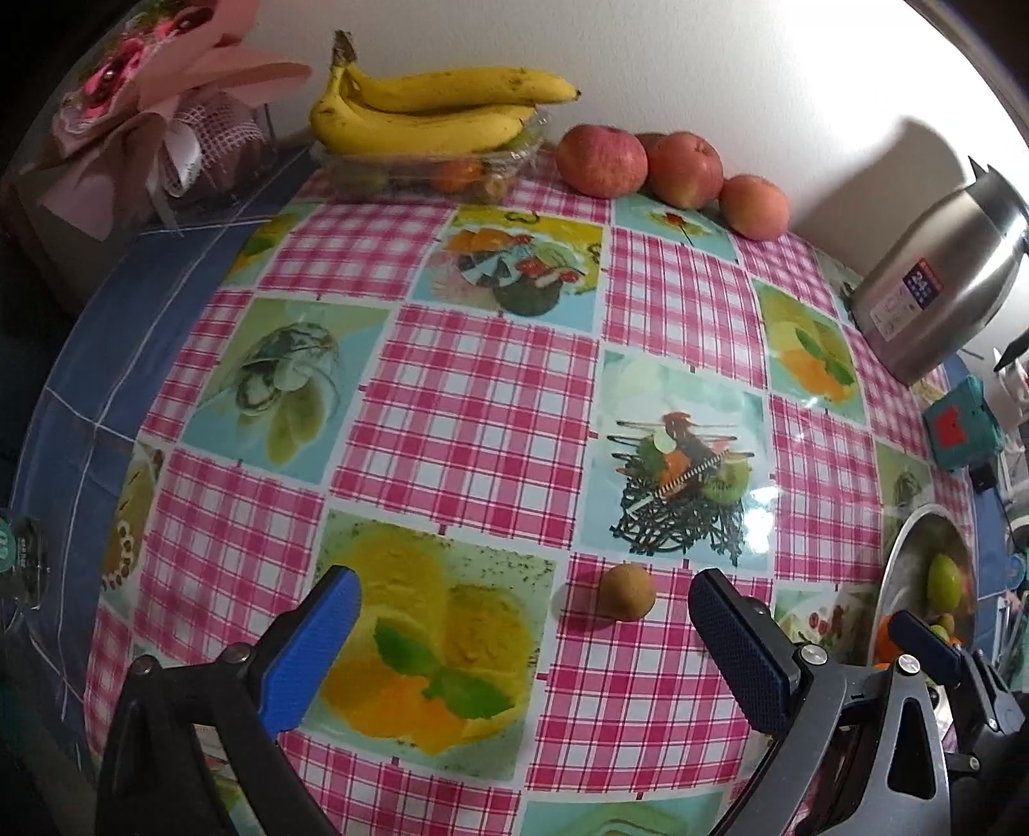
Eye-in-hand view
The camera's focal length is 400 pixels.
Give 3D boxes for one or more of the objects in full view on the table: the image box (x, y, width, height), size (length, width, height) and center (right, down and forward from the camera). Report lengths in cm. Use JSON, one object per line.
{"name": "small round brown fruit", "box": [597, 563, 59, 58], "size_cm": [2.6, 2.2, 2.2], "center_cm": [4.9, 7.9, 16.2]}

